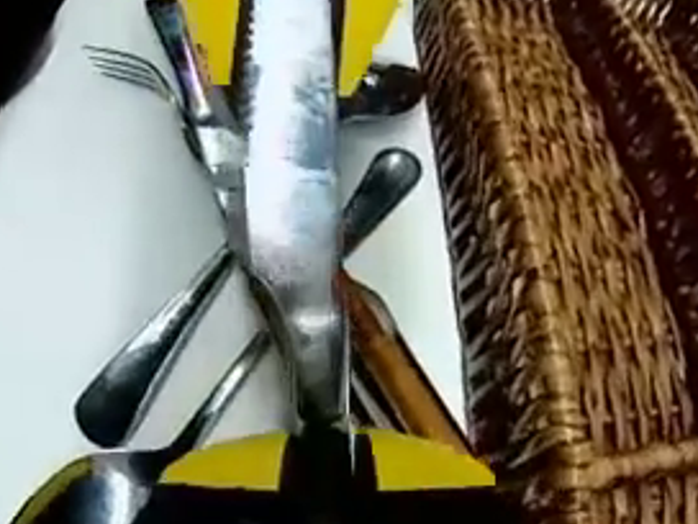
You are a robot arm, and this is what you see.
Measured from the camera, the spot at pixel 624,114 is 21 cm away.
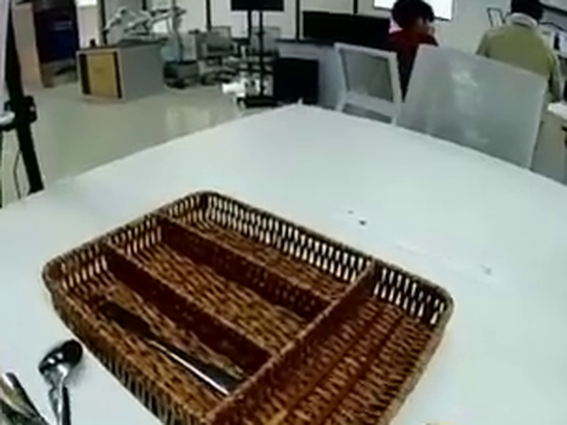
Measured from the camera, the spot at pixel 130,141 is 338 cm away.
